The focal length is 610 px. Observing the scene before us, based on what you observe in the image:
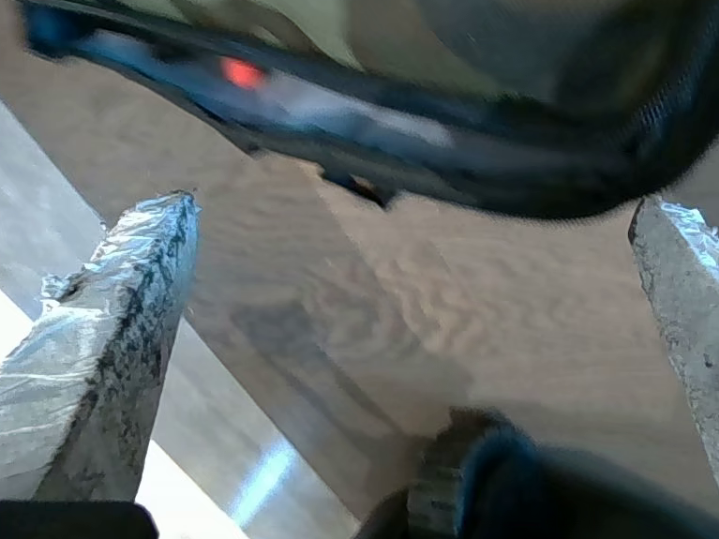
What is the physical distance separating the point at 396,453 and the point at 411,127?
58.8 centimetres

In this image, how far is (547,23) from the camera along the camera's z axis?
152 millimetres

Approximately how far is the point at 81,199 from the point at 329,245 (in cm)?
35.9

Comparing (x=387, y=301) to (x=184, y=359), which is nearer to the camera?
(x=387, y=301)

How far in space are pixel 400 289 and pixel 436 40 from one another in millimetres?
361

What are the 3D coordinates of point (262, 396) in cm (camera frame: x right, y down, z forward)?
(-12.9, 17.0, 81.8)

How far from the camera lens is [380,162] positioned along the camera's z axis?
22.6 cm

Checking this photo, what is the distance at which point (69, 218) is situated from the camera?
0.763m

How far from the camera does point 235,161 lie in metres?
0.520

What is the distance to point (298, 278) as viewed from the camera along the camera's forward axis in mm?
590

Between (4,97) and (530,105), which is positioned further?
(4,97)

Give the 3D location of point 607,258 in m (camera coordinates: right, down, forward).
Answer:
(0.161, -0.007, 0.391)

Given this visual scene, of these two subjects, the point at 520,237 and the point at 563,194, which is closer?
the point at 563,194

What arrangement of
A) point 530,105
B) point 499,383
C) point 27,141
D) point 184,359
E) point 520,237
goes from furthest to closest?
point 184,359 > point 27,141 > point 499,383 > point 520,237 > point 530,105

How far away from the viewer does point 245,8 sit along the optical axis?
19.0cm

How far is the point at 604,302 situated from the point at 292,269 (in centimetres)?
29.0

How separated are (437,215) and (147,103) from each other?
0.279 metres

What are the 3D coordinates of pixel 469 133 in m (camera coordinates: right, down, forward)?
(0.036, -0.044, 0.197)

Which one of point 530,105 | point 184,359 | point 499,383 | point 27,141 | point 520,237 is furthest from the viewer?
point 184,359

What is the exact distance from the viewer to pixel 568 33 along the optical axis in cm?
15.2

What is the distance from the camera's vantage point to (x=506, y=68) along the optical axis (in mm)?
168

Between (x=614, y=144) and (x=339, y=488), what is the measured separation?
0.813 metres

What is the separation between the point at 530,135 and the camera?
186 mm
